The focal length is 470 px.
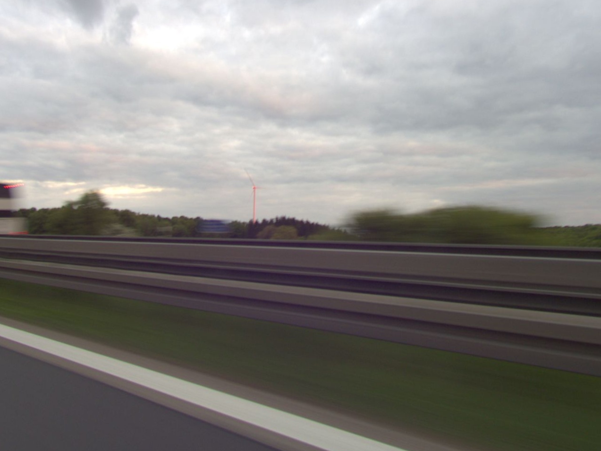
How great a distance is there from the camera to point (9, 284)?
31.3 feet

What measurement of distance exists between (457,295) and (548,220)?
17.9 meters

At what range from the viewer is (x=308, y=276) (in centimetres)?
703

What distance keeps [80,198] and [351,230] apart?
88.8 ft

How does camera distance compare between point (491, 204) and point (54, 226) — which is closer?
point (491, 204)

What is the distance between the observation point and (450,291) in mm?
5858

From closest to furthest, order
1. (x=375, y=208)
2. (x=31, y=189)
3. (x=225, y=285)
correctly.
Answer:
(x=225, y=285)
(x=375, y=208)
(x=31, y=189)

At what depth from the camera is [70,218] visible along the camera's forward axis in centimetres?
3809

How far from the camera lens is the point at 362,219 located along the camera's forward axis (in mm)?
22212

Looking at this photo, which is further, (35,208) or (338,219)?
(35,208)

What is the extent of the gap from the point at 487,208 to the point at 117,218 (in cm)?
3043

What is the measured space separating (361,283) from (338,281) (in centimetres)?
37

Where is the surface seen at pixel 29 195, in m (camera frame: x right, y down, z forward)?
(-15.72, -1.66, 25.94)

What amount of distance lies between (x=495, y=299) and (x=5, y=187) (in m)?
26.8

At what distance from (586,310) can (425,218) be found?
17.3 metres

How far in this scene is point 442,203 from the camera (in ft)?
75.4

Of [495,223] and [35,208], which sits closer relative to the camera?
[495,223]

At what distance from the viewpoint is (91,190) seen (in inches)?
1538

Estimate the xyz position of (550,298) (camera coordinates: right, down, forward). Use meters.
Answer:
(2.63, 0.74, 5.27)

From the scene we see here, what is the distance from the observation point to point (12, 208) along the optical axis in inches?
985

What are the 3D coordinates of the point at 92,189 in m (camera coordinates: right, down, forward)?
(-17.84, -3.00, 38.85)

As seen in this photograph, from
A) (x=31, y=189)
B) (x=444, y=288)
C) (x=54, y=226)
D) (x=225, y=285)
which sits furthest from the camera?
(x=54, y=226)

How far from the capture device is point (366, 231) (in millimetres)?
22681
